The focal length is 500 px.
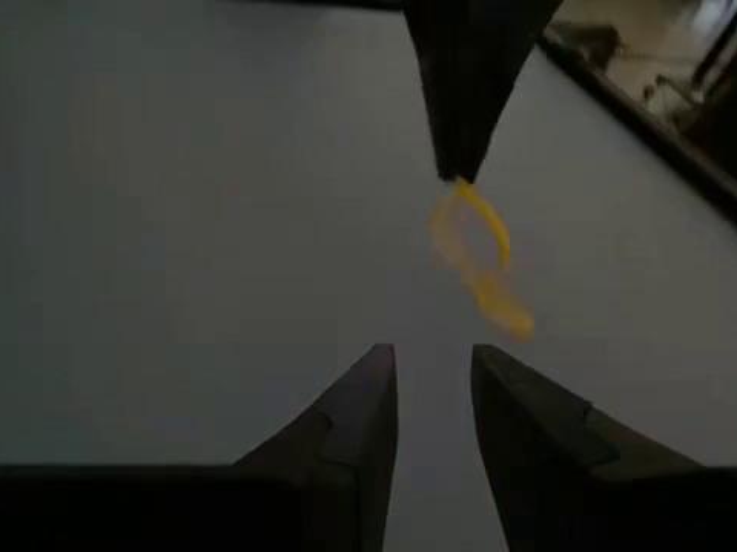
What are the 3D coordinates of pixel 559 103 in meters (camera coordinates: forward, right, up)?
(0.512, 0.199, 0.180)

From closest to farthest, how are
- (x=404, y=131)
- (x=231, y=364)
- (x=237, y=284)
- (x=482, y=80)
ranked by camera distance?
(x=482, y=80) → (x=231, y=364) → (x=237, y=284) → (x=404, y=131)

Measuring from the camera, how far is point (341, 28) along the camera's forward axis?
0.525 metres

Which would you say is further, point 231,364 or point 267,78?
point 267,78

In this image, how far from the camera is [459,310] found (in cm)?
28.6

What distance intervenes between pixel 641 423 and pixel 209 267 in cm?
24.4

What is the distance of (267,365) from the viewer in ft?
0.781

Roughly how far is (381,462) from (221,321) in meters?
0.189

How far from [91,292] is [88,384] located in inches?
2.05

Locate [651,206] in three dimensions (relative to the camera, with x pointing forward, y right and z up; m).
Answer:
(0.410, 0.239, 0.059)

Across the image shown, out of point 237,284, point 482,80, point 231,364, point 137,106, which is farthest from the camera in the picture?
point 137,106

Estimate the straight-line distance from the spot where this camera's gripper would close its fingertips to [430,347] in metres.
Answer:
0.158

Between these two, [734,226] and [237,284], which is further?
[734,226]

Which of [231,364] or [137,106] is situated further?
[137,106]

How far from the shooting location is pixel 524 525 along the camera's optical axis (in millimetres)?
76

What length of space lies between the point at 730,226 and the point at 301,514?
0.498 meters

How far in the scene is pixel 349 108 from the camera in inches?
16.34

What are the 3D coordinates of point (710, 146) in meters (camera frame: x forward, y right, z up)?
(2.066, 1.466, 0.557)

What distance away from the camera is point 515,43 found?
146 mm

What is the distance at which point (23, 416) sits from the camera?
202 millimetres

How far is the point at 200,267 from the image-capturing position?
270mm

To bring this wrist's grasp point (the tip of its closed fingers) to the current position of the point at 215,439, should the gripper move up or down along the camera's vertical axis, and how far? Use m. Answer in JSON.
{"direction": "down", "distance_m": 0.049}

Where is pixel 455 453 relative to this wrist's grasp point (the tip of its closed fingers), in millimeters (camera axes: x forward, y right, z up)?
(117, 24, -62)

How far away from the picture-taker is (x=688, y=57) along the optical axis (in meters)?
3.086

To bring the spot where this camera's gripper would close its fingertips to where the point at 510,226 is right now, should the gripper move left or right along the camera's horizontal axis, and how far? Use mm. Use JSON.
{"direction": "right", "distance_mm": 85}

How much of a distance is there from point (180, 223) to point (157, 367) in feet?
0.316

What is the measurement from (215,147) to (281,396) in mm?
193
